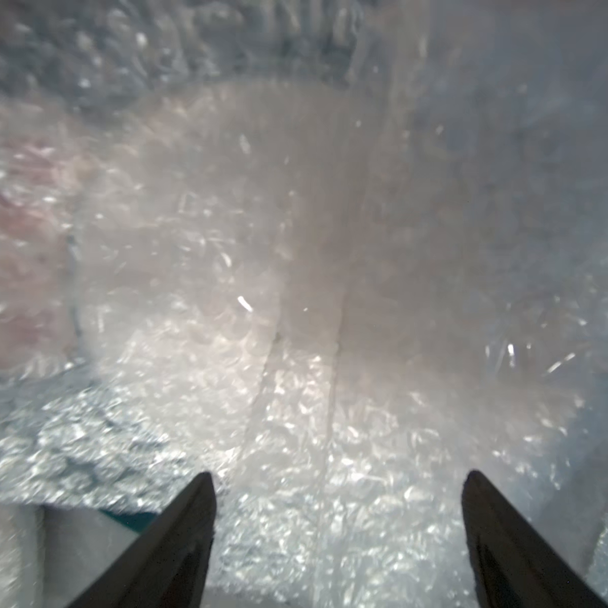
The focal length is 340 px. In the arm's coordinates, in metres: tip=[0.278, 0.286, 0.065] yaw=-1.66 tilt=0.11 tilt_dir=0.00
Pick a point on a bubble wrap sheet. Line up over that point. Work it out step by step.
Bubble wrap sheet: pixel (354, 267)
Spot straight below the gripper: (344, 379)
Gap right in the image: about 0.004 m
Gap up in the image: about 0.046 m
Image right, in the arm's axes = (cos(yaw), sin(yaw)) = (cos(-1.66), sin(-1.66)) = (-0.089, -0.996)
Image up, in the arm's axes = (-sin(yaw), cos(yaw)) = (0.996, -0.089)
Move = gap right * image right + gap up * image up = 0.004 * (-0.089, -0.996) + 0.046 * (0.996, -0.089) = (0.045, -0.008) m
Target = tip + move = (0.278, 0.286) + (0.045, -0.008) = (0.323, 0.278) m
Length of the move = sqrt(0.045^2 + (-0.008)^2) = 0.046 m
Lined up before moving (within 0.02 m)? 0.046 >= 0.02, so no
